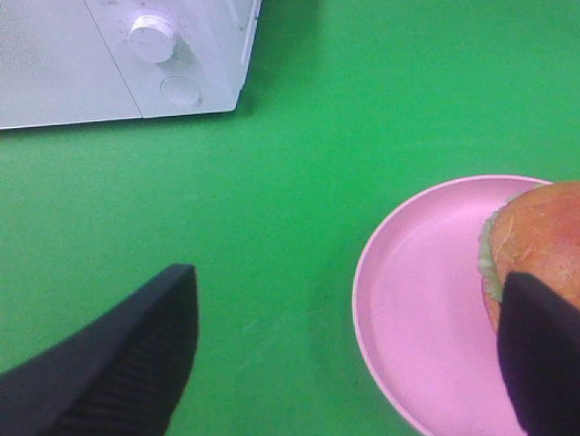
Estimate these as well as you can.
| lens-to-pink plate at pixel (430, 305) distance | 38.3 cm. |
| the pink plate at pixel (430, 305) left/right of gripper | Right. |
